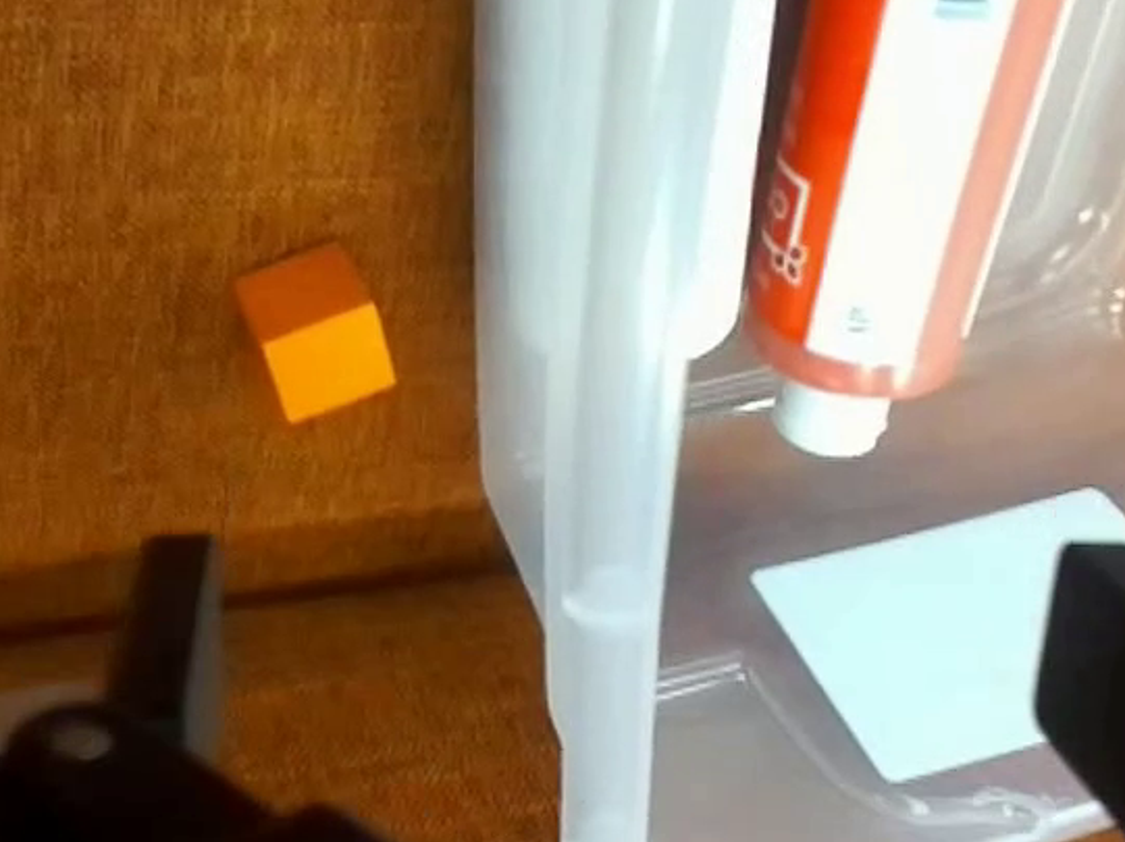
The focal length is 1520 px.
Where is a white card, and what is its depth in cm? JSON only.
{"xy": [940, 641], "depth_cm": 37.3}
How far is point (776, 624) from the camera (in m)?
0.38
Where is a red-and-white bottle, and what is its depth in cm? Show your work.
Location: (930, 92)
Edges: (800, 57), (1027, 117)
Span in pixels = sqrt((1027 - 800)^2 + (117 - 57)^2) = 235 px
True span: about 4.7 cm
Depth = focal length * true span / span in pixels = 1520 * 4.7 / 235 = 30.4 cm
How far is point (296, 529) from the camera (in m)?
0.40
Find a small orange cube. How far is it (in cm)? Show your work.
Location: (323, 346)
Edges: (287, 256), (348, 406)
Span in pixels = sqrt((348 - 287)^2 + (406 - 256)^2) = 162 px
True span: about 3.9 cm
Depth = focal length * true span / span in pixels = 1520 * 3.9 / 162 = 36.6 cm
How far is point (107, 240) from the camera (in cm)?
32.6
